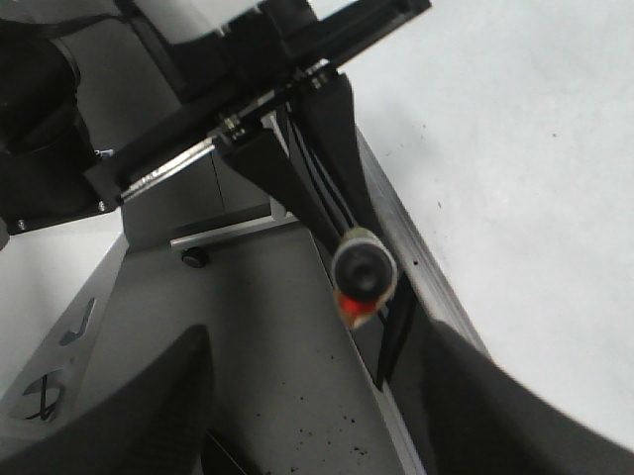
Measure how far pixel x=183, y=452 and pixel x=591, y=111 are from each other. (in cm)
26 centimetres.
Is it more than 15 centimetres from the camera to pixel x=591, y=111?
Yes.
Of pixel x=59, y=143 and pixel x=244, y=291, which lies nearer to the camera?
Pixel x=59, y=143.
